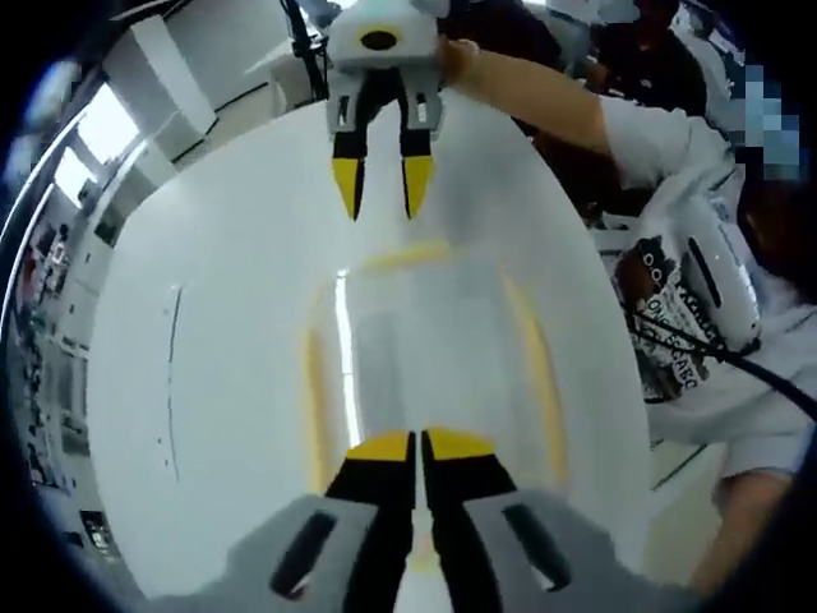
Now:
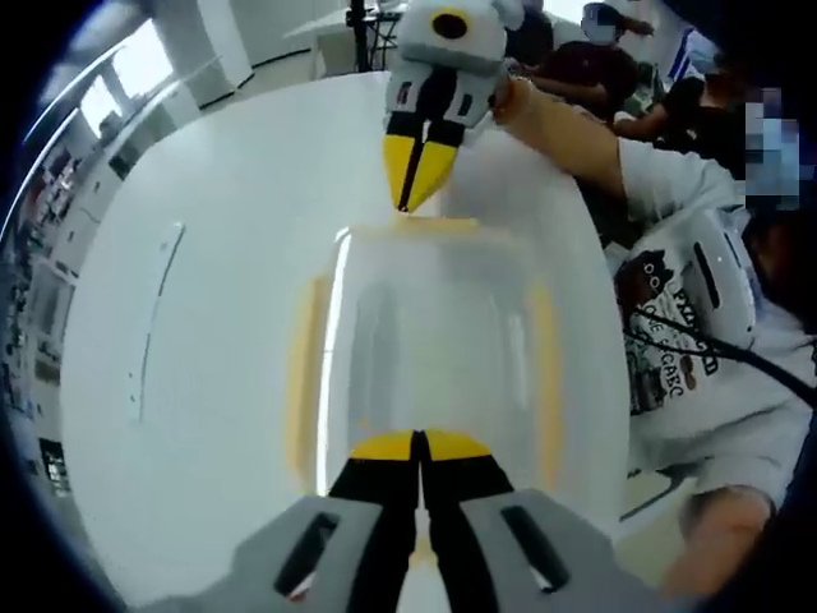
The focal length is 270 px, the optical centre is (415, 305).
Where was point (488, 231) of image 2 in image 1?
[468, 244]
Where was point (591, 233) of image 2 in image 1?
[576, 220]
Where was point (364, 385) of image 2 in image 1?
[373, 416]
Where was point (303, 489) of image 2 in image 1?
hidden
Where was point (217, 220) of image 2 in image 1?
[210, 277]
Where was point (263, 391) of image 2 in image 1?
[282, 435]
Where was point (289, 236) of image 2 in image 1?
[279, 284]
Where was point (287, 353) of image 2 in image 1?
[298, 396]
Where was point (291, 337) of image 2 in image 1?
[299, 382]
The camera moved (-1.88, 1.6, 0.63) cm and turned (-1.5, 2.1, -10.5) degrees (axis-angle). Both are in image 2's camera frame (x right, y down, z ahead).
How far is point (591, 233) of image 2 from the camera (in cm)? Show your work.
Match in image 1: (576, 220)
Lens distortion: too large to triangulate
Estimated depth ~ 26.4 cm
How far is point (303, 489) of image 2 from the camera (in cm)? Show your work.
Match in image 1: hidden, so can't triangulate
Estimated depth ~ 17.5 cm
